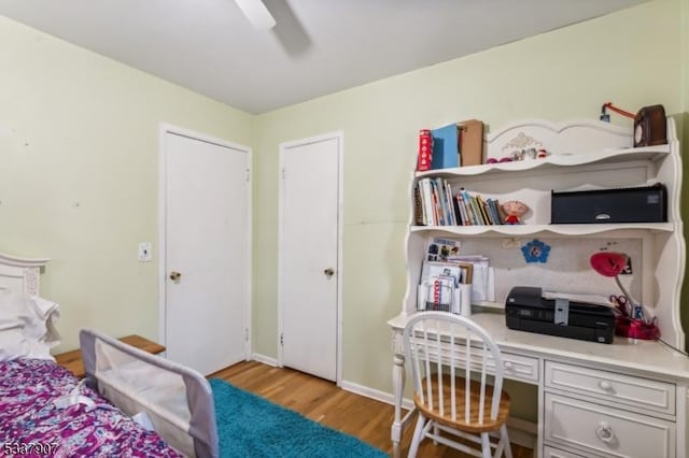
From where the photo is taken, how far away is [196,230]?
8.42 feet

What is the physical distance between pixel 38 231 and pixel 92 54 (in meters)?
1.15

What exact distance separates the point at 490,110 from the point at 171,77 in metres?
2.25

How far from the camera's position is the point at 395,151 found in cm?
228

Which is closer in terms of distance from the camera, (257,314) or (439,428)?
(439,428)

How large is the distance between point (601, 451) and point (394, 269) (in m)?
1.35

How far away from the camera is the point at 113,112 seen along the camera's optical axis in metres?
2.09

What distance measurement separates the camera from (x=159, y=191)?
2.34 meters

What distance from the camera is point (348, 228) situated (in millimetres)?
2494

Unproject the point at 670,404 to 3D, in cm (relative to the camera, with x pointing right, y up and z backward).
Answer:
(120, -65, -116)

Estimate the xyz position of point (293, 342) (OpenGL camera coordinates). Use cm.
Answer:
(-45, -101, -279)

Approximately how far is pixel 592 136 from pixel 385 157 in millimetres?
1203

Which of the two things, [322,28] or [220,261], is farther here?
[220,261]

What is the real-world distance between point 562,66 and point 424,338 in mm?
1675

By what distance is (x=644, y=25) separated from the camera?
61.8 inches

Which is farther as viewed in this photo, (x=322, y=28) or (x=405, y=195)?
(x=405, y=195)

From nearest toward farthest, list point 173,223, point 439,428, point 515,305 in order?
point 515,305 < point 439,428 < point 173,223

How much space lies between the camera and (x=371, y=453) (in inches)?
68.8

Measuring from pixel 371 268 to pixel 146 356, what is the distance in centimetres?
162

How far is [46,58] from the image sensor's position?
5.93 feet

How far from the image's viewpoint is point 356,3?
1564 mm

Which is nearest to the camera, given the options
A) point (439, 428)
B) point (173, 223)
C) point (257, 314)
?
point (439, 428)

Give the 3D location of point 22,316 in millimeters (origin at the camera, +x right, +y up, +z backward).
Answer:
(-1558, -424, -1520)
